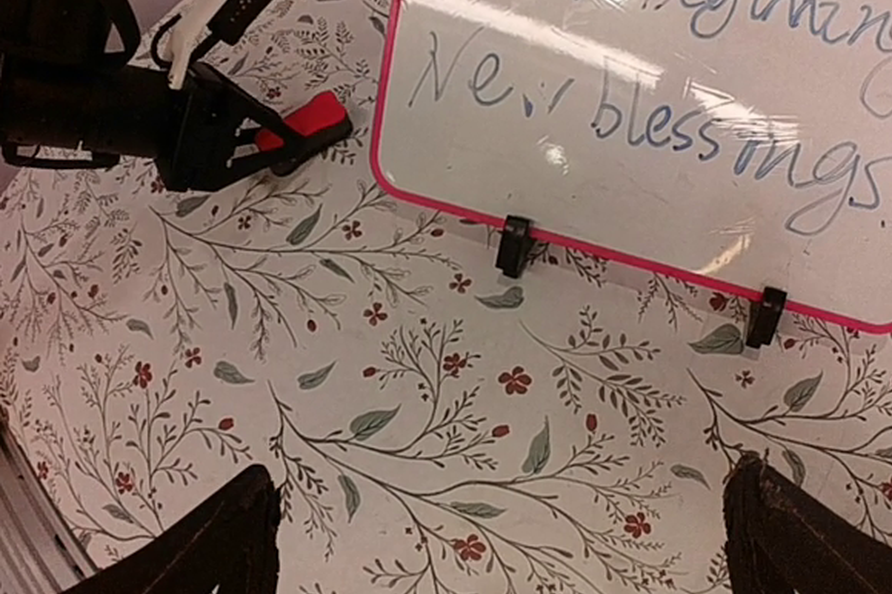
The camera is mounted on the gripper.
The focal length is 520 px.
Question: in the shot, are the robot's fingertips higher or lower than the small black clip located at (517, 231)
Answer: Lower

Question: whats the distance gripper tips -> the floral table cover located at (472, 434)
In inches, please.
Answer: 7.3 inches

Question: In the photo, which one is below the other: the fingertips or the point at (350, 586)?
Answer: The point at (350, 586)

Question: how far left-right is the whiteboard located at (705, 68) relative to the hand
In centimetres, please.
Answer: Right: 10.7 centimetres

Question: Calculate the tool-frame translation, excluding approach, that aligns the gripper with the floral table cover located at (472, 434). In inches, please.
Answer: Left: 0.5 inches, then down: 5.1 inches

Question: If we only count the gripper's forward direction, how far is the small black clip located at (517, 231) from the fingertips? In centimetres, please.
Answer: 19.9 centimetres

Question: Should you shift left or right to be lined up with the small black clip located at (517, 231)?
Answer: Right

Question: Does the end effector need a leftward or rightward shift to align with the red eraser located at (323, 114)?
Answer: Left

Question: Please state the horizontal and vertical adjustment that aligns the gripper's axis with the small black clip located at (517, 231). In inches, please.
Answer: Right: 0.5 inches, then down: 1.5 inches

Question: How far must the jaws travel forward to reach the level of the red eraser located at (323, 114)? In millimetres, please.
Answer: 303 millimetres

